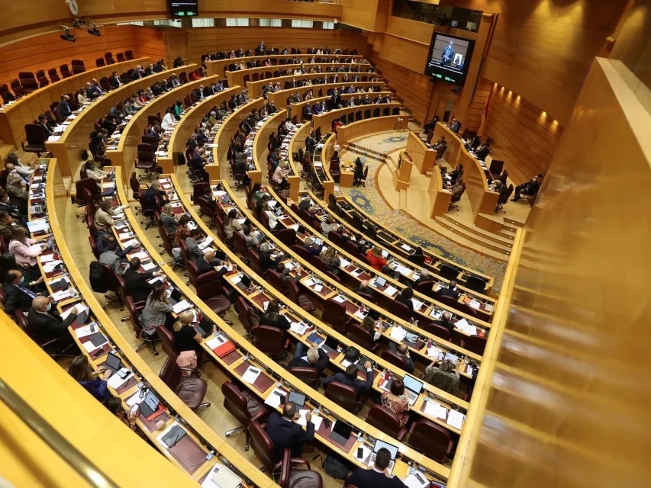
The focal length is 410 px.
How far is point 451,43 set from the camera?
1599 cm

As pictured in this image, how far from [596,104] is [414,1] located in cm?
1748

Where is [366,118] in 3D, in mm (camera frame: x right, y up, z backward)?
(1871, 5690, -18382)

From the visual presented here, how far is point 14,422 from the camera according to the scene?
1096 millimetres

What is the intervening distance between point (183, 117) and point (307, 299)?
329 inches

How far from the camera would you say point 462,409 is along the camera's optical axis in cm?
480

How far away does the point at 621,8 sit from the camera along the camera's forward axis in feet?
30.0

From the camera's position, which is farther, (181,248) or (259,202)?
(259,202)

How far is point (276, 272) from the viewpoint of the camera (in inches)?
271

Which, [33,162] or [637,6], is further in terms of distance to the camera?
[33,162]

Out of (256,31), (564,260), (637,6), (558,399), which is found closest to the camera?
(558,399)

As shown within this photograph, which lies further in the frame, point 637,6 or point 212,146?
point 212,146

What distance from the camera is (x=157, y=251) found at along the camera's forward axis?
782 centimetres

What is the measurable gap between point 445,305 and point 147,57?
16.4 metres

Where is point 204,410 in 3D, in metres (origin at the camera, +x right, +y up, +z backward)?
(-1.49, -2.05, -5.01)

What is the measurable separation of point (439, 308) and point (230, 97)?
11970 mm

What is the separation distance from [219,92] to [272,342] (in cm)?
1232

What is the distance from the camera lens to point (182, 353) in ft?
16.7

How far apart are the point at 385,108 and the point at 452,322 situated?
14.9m

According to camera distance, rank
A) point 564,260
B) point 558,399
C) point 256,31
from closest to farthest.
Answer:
point 558,399 → point 564,260 → point 256,31

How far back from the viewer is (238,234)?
759 centimetres

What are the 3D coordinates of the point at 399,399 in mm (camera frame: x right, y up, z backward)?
(871, -1835, -4761)

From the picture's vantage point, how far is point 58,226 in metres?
6.69
